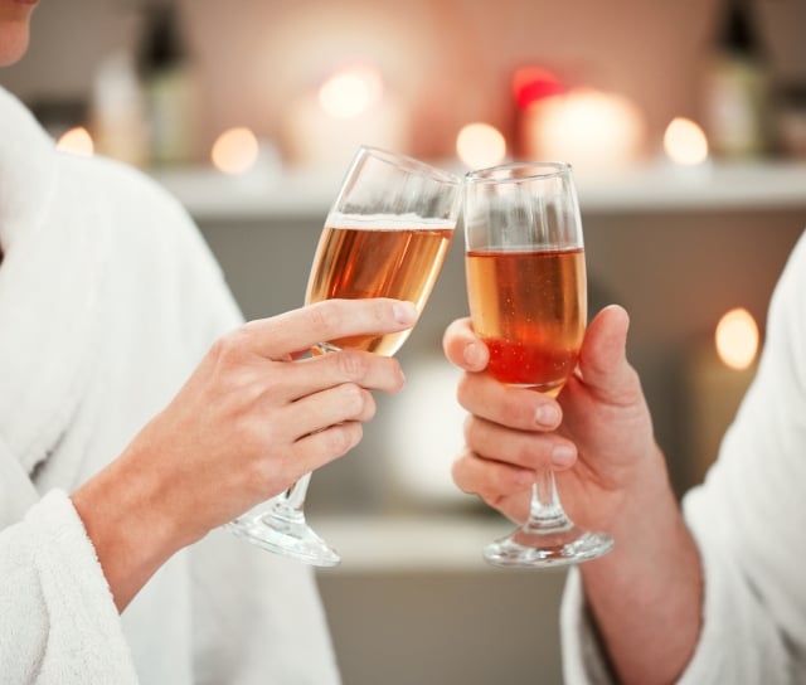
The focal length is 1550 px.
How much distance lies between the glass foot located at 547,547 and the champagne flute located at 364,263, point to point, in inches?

~6.7in

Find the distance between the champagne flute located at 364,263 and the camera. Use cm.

~71.8cm

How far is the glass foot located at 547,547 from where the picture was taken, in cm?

~76.7cm

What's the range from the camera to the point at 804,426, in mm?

~883mm

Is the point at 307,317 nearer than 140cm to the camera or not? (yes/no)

yes

